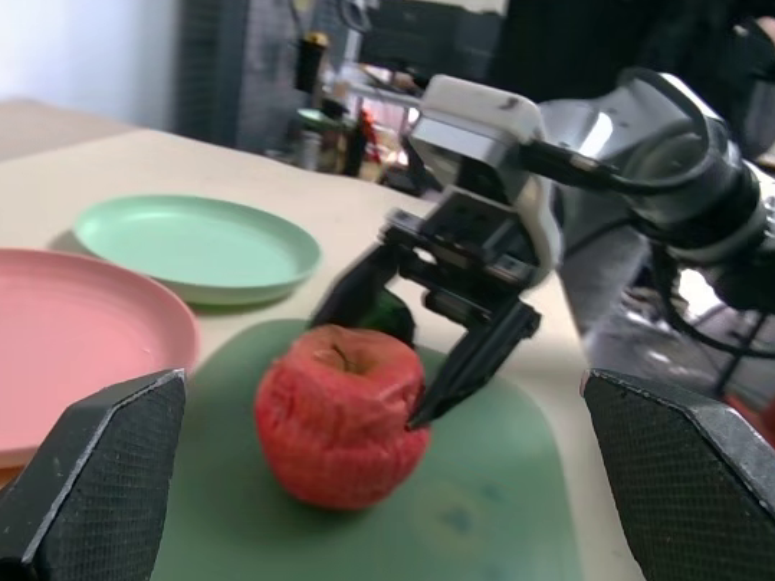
Does the width of the apple fall short of 4 centimeters? no
How should the mint green plate at (223, 252) be displaced, using the camera's left/right, up/down and forward/back directions, so that it sits where the apple at (338, 396) is? No need to be exact. 9 centimeters to the right, then 10 centimeters down, then 25 centimeters back
